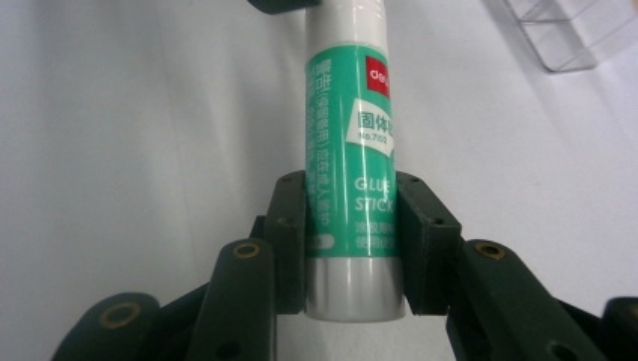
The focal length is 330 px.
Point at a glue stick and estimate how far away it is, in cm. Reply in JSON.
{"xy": [352, 262], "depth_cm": 6.7}
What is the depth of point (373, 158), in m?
0.074
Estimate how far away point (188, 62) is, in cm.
14.6
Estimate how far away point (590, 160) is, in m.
0.202
